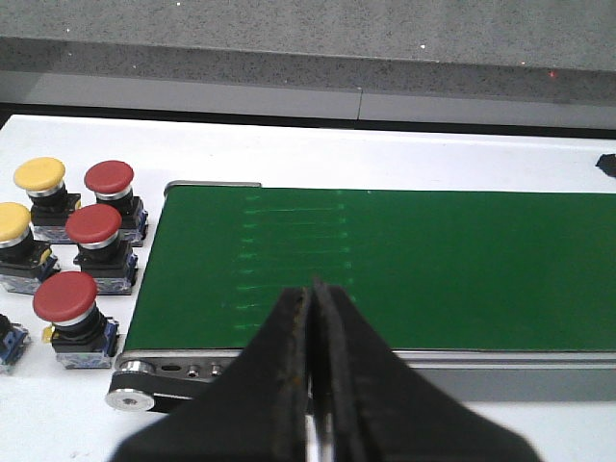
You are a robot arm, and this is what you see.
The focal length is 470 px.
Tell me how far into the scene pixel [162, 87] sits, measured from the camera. ~54.5 centimeters
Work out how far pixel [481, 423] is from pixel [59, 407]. ~34.7 centimeters
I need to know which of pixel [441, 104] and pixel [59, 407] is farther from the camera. Pixel [441, 104]
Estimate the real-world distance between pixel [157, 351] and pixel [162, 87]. ~35.2 centimeters
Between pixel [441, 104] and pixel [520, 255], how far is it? ~26.0 centimeters
